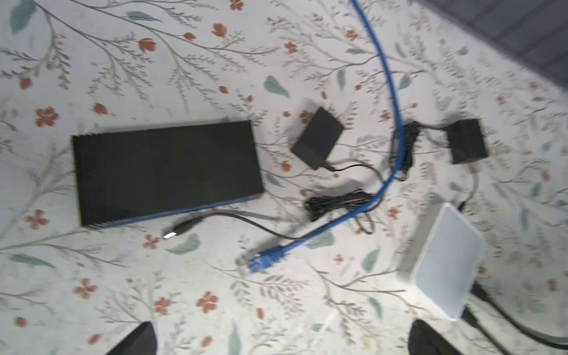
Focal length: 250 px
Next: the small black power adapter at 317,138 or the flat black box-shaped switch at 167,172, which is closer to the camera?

The flat black box-shaped switch

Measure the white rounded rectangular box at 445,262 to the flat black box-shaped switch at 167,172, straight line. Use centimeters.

About 29 cm

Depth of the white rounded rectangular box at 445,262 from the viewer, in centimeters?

About 27 cm

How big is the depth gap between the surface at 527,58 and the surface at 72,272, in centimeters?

About 28 cm

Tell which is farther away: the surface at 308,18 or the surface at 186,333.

The surface at 308,18

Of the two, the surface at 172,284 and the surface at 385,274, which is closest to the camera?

The surface at 172,284

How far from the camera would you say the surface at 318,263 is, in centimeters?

About 25 cm

